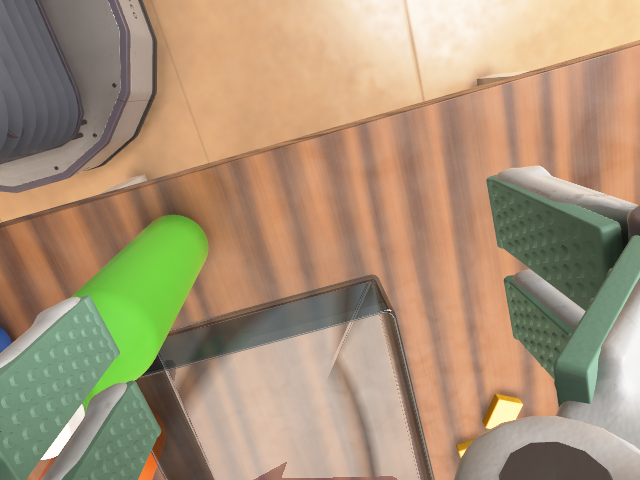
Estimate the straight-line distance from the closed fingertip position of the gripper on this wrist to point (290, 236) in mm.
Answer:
357

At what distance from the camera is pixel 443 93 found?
116.9 cm

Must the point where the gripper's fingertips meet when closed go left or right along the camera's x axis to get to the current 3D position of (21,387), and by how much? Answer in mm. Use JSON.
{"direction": "left", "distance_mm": 60}

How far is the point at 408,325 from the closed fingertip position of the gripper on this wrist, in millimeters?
423

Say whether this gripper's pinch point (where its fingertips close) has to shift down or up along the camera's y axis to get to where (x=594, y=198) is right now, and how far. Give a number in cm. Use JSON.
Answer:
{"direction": "up", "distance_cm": 3.0}

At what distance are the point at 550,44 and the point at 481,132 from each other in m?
0.905

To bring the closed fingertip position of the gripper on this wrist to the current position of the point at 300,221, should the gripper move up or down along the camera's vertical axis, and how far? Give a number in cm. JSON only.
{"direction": "up", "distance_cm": 4.2}

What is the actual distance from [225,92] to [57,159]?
43.2cm

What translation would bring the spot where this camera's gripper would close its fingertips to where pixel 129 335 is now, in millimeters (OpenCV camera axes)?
(-115, 37, 144)

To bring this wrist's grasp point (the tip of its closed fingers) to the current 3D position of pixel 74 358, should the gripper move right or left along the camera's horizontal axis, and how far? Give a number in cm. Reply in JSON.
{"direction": "left", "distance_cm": 5.8}

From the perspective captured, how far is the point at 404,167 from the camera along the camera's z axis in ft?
1.528

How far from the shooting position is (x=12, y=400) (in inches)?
3.49

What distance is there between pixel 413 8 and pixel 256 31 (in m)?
0.398

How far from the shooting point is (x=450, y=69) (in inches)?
45.29

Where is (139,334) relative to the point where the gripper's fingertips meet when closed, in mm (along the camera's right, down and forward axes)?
(-111, 38, 151)

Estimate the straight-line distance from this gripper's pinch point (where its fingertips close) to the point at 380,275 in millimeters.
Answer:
384

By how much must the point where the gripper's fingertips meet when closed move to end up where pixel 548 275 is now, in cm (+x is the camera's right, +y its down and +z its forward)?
(5.3, -1.4, -3.2)

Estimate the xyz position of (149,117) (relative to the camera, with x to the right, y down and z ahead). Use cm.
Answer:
(-44.5, -32.0, 114.2)

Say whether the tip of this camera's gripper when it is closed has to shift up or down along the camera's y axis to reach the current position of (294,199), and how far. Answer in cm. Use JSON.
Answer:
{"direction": "up", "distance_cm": 6.5}

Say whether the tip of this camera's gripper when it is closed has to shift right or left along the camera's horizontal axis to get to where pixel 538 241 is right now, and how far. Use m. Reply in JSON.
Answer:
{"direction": "right", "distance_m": 0.050}
